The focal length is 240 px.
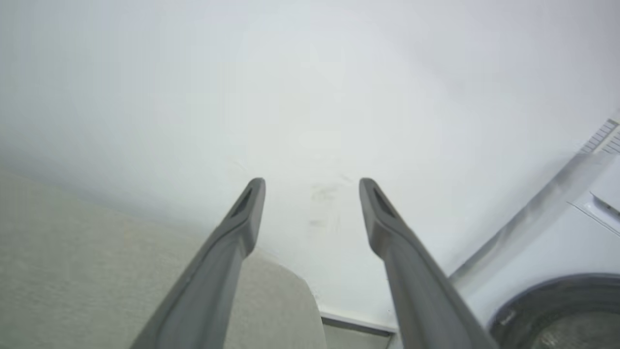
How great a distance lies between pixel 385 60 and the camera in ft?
1.448

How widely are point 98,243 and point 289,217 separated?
0.362 m

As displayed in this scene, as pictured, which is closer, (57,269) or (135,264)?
(57,269)

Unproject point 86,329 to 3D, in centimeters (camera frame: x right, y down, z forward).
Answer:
(-21.8, 15.5, 22.0)

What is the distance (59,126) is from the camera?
0.436m

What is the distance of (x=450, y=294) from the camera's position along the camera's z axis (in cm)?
6.0

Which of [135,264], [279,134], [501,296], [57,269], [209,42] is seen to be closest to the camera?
[57,269]

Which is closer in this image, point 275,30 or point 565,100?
point 275,30

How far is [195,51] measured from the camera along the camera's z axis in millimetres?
404

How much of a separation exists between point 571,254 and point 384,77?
1.913ft

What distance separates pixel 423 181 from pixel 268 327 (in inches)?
17.93

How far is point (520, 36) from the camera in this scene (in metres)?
0.443

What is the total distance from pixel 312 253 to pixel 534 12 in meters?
0.706

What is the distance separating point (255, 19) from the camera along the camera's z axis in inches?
15.42

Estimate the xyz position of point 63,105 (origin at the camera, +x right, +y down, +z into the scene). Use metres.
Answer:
(-0.456, -0.124, 0.421)

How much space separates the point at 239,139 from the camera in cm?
48.2

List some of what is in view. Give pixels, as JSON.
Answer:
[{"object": "dark round door", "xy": [557, 310]}]

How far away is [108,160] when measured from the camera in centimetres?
47.4
